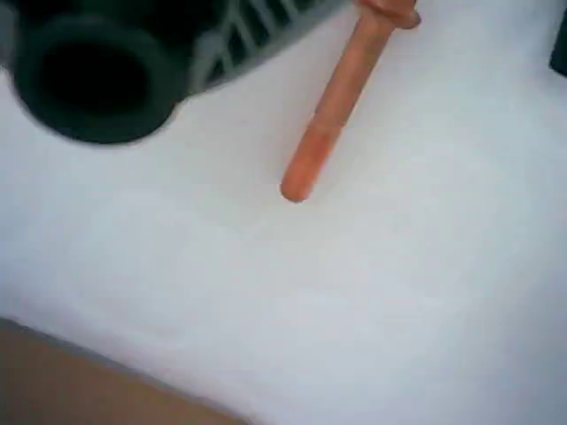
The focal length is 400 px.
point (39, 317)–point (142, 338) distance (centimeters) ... 7
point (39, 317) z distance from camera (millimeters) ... 251
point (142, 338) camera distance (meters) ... 0.25
